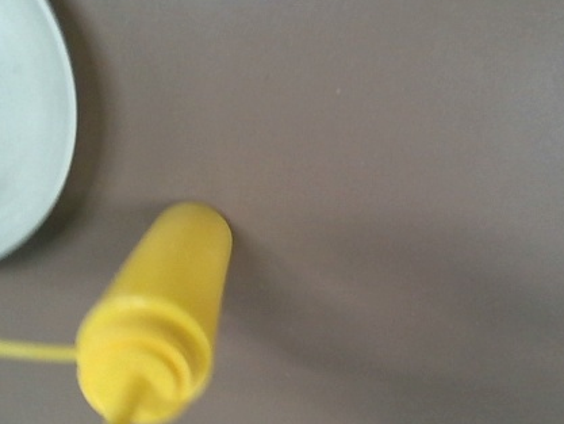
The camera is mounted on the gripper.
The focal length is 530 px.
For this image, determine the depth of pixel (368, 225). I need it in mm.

314mm or so.

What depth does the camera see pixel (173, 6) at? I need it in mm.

I'd estimate 285mm.

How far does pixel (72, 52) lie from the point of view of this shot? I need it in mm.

Maybe 291mm.

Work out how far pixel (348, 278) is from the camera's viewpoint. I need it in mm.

The depth is 323mm.

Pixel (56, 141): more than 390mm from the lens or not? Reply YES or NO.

NO

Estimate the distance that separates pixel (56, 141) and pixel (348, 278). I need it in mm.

That's roughly 183mm.

